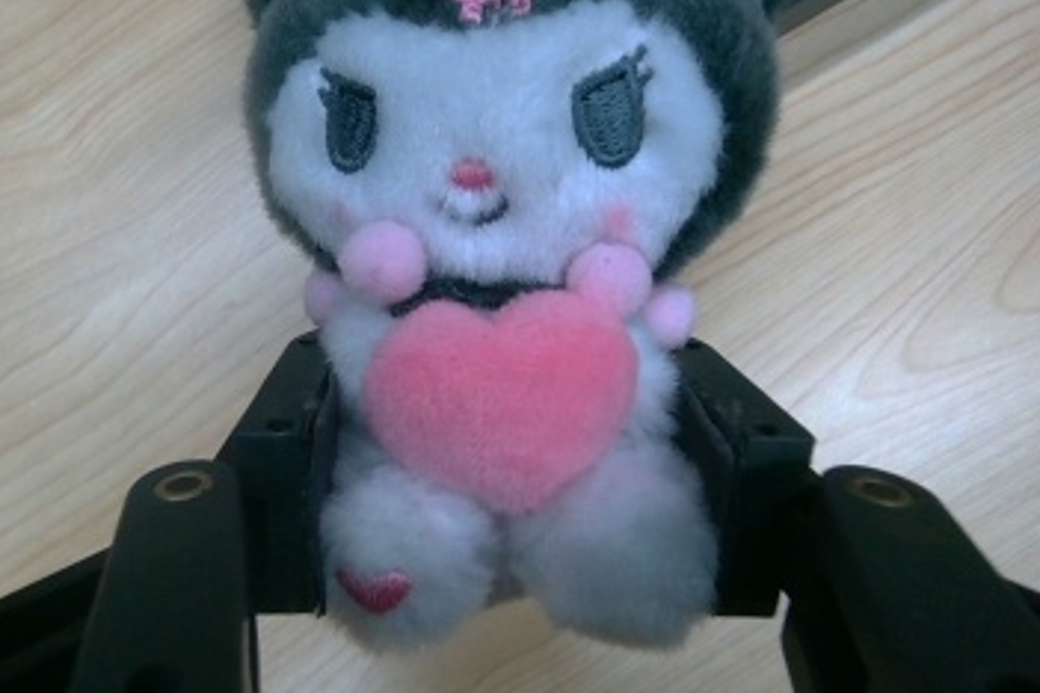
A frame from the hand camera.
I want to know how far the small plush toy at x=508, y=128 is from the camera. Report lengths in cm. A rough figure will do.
6
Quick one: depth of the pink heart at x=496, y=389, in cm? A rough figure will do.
6
